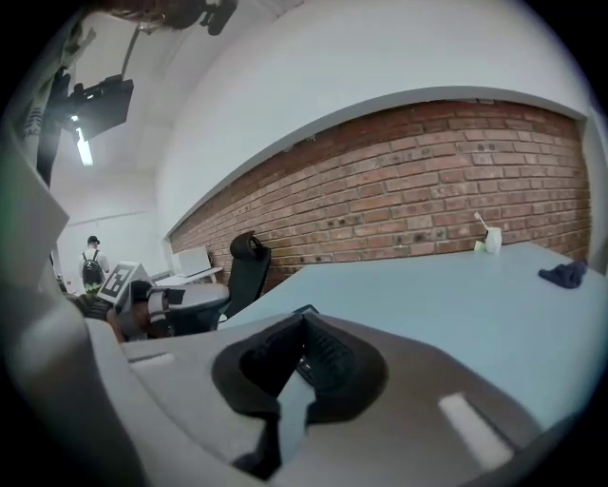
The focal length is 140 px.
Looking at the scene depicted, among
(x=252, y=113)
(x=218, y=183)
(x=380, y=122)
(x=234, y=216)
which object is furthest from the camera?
(x=234, y=216)

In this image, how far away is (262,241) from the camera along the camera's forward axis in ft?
3.220

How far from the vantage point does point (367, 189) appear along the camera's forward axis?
602 millimetres

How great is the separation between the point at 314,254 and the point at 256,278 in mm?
353

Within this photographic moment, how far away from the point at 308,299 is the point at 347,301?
0.129 meters

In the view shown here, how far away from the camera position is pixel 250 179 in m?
0.932

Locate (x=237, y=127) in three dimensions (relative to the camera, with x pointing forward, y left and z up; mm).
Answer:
(715, 433, 726)

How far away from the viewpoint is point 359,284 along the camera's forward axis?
0.472 m

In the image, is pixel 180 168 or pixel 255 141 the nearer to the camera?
pixel 255 141

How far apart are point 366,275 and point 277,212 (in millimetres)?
618

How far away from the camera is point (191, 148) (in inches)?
41.65

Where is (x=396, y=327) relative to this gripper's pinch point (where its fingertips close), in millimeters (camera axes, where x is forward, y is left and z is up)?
(141, -200, -127)

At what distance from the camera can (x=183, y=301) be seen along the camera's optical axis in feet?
0.416

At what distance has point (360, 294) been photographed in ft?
1.362

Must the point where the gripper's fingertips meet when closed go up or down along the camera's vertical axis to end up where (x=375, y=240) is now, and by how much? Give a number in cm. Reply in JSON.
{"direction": "up", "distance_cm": 6.5}

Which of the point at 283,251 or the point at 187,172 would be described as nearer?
the point at 283,251

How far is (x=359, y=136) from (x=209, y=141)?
1115 mm

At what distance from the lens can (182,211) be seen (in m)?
1.395

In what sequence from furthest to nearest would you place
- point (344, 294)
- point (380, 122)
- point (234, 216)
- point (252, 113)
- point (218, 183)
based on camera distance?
point (234, 216)
point (218, 183)
point (252, 113)
point (380, 122)
point (344, 294)

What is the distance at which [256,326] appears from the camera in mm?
79

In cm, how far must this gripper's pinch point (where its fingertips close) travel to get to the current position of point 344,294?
37.4

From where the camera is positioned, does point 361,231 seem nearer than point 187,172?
Yes

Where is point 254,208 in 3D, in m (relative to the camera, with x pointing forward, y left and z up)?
(0.967, 0.362, 0.239)

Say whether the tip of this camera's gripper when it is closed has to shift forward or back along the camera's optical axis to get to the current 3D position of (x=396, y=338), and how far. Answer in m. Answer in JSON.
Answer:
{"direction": "back", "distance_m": 0.043}

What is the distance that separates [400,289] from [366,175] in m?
0.496

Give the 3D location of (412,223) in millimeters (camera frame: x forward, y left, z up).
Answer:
(534, -464, 85)

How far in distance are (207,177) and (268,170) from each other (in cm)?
57.9
